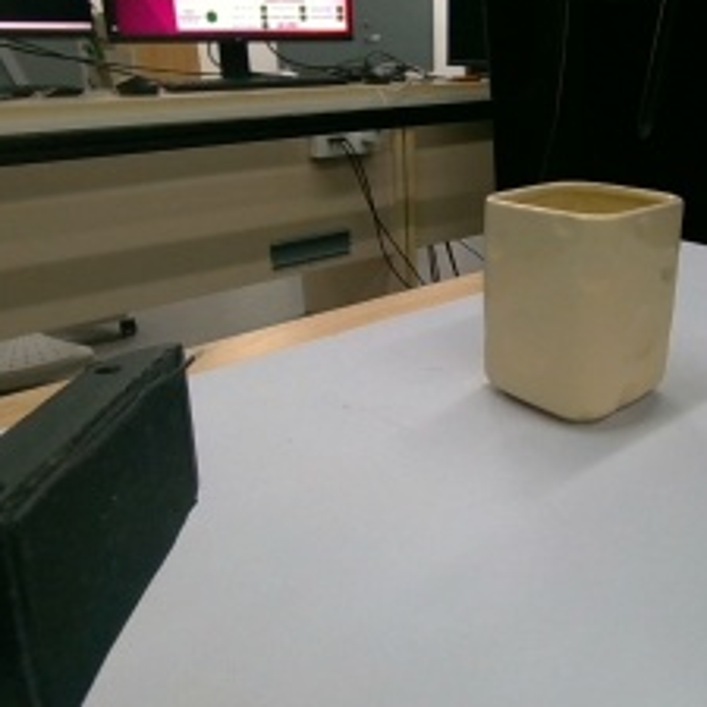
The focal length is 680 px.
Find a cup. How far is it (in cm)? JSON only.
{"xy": [579, 237], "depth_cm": 31.1}
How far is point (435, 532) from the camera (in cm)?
27.5
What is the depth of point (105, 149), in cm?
100.9
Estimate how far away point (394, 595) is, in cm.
24.2
